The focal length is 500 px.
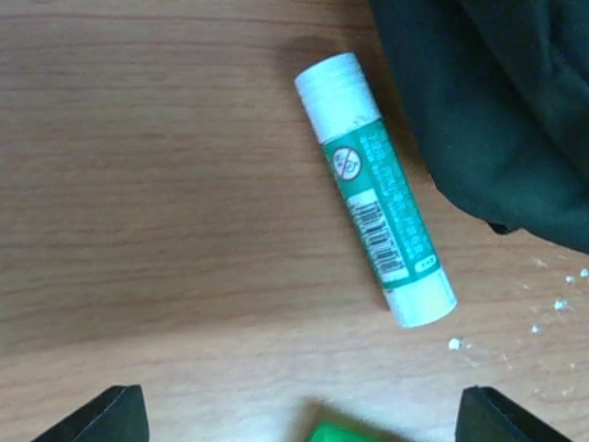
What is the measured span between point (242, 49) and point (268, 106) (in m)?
0.019

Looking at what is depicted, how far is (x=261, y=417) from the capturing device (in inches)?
6.03

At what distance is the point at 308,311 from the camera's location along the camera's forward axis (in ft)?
0.516

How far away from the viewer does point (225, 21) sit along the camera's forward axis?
6.14 inches

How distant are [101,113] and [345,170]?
7.4 cm

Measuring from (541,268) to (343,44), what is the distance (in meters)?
0.103

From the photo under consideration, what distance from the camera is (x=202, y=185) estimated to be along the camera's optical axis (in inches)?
6.01

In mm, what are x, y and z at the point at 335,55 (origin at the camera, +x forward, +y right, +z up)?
(162, 13, 53)

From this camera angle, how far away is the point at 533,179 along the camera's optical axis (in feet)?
0.405

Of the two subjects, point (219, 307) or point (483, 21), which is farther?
point (219, 307)

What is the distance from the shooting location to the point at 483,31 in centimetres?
11.3

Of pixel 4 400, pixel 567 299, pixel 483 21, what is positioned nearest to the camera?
pixel 483 21

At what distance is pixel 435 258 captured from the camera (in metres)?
0.148

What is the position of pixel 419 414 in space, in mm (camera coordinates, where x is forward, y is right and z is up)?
(163, 42, -64)

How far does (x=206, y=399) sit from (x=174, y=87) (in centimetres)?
9.5

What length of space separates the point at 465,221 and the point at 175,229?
0.095 meters

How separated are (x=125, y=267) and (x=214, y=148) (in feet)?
0.145

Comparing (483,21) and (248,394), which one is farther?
(248,394)

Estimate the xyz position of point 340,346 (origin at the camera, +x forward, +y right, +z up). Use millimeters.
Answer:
(159, 15, -40)

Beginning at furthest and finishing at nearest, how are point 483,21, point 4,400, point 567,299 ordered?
1. point 567,299
2. point 4,400
3. point 483,21

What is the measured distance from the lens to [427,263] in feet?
0.479

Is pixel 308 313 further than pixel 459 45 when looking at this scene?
Yes

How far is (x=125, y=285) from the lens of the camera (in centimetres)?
14.7
